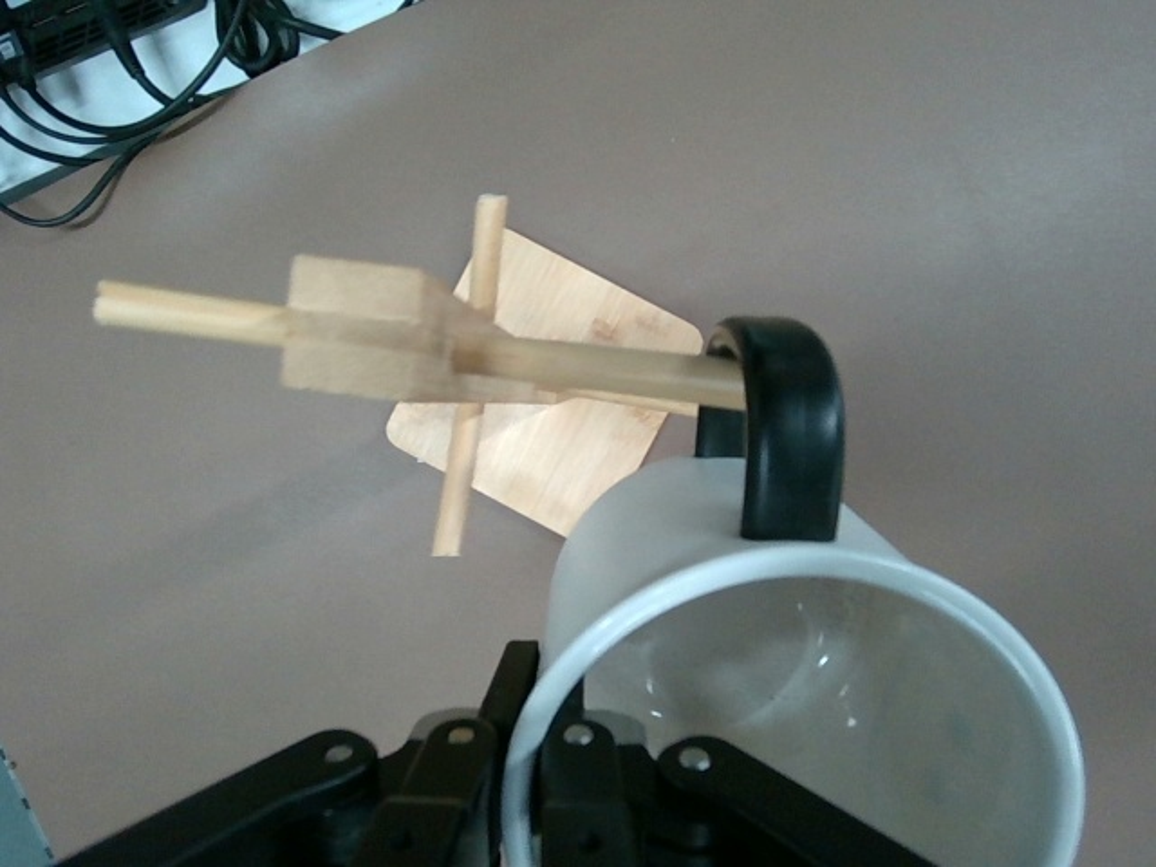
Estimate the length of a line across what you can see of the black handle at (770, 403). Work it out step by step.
True size: about 4.2 cm
Edge pixels: (770, 316), (770, 539)
Size in pixels = 539 - 316 = 223 px
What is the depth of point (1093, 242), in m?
0.45
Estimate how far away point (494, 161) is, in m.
0.47
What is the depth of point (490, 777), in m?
0.11
